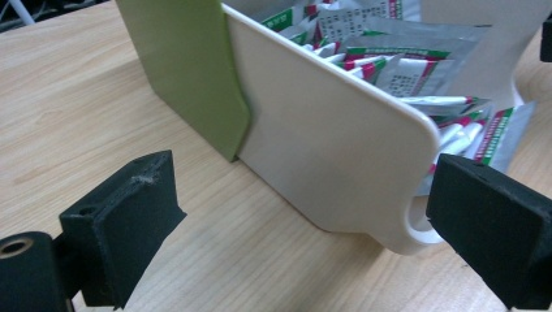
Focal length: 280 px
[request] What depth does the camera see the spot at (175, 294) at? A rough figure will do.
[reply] 0.15 metres
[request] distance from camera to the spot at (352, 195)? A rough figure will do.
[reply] 0.11 metres
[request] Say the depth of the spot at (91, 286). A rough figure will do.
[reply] 0.07 metres
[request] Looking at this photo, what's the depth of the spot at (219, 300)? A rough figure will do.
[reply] 0.15 metres
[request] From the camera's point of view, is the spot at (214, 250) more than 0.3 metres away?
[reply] no
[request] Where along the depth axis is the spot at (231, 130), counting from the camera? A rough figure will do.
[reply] 0.17 metres
